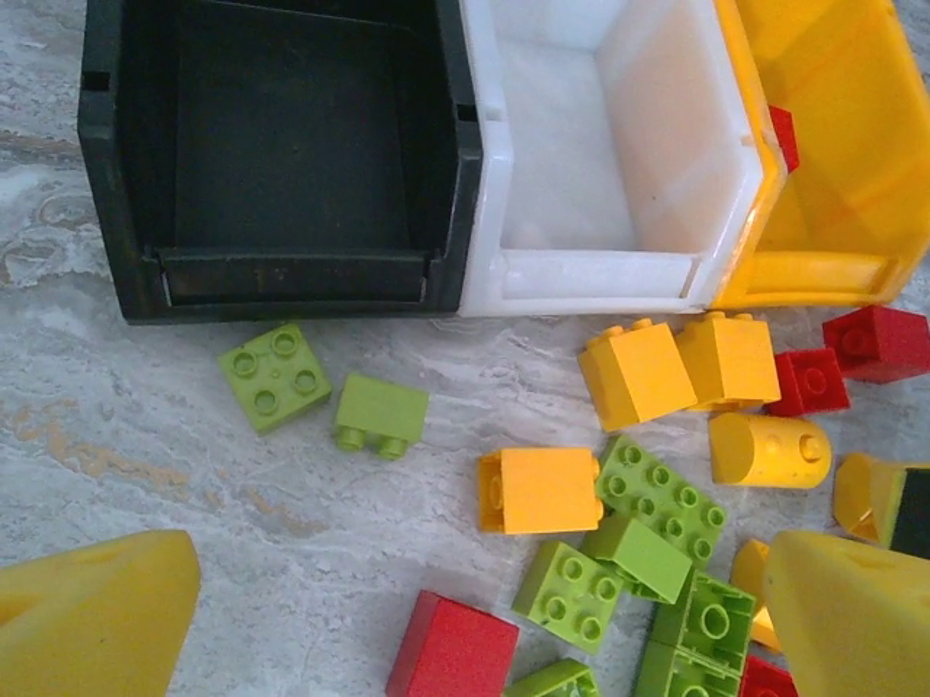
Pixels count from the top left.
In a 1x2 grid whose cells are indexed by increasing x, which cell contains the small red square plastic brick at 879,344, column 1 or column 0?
column 1

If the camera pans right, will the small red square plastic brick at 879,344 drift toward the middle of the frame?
yes

